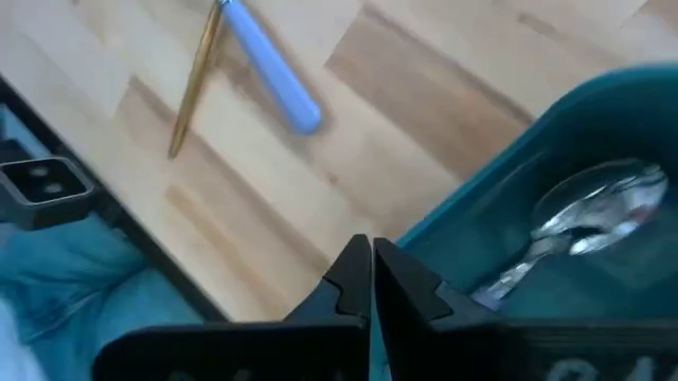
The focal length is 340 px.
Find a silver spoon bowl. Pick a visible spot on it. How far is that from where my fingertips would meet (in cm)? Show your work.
Where the fingertips would meet: at (378, 249), depth ≈ 10.9 cm
Silver spoon bowl: at (593, 212), depth ≈ 15.0 cm
Forward = object depth - fingertip depth = 15.0 - 10.9 = 4.1 cm
Right of the fingertips ≈ 9.9 cm
Down from the fingertips ≈ -0.9 cm
Straight-line distance = √(forward² + right² + down²) = √(4.1² + 9.9² + (-0.9)²) = 10.8 cm
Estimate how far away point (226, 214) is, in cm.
22.9
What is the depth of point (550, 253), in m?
0.16
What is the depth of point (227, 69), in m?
0.21
